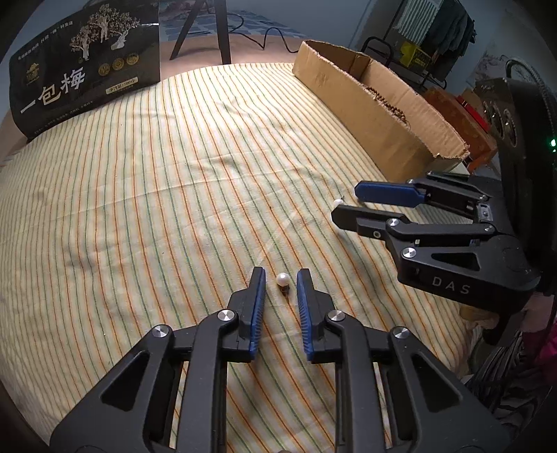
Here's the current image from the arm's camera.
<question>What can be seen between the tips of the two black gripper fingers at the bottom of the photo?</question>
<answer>A small white round object</answer>
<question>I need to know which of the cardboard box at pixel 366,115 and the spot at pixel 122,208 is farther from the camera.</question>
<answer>the cardboard box at pixel 366,115</answer>
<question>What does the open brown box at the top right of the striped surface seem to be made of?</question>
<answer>Cardboard</answer>
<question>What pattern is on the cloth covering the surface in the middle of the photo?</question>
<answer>Thin stripes</answer>
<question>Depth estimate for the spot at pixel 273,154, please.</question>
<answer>18 cm</answer>
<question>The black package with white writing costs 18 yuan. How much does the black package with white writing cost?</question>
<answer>18 yuan</answer>
